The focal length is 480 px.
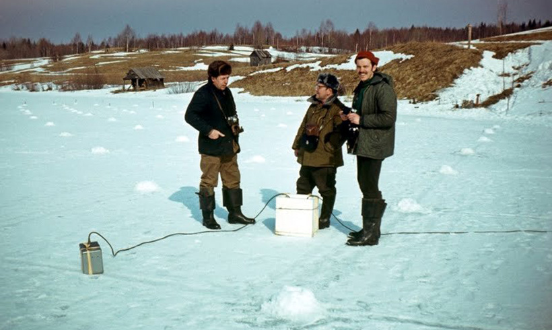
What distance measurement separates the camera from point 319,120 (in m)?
5.38

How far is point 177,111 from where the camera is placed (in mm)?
24031

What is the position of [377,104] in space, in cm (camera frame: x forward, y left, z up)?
(464, -97, 58)

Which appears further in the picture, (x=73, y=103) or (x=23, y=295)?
(x=73, y=103)

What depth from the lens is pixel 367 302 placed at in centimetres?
371

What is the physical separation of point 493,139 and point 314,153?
9.61 meters

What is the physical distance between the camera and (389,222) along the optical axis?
588 cm

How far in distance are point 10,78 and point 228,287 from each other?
76.7 m

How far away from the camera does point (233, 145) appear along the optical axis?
18.4ft

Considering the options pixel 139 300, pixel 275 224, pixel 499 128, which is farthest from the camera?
pixel 499 128

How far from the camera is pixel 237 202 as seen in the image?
5.80 meters

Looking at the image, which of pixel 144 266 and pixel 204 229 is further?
pixel 204 229

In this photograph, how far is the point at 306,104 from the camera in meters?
28.9

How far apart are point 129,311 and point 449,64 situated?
28.7 metres

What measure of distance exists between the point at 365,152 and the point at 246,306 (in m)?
1.95

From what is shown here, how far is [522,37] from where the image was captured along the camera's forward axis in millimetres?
39906

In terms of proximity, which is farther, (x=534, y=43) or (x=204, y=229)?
(x=534, y=43)

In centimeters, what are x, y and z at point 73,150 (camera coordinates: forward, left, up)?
(1131, 474, 34)

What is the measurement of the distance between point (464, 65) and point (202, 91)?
25908 millimetres

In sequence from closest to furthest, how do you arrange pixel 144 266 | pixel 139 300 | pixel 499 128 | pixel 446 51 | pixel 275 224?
pixel 139 300 < pixel 144 266 < pixel 275 224 < pixel 499 128 < pixel 446 51

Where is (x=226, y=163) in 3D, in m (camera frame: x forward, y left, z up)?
(5.70, 0.58, 0.01)

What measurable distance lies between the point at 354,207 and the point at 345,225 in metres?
0.95

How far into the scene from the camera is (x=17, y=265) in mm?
4418
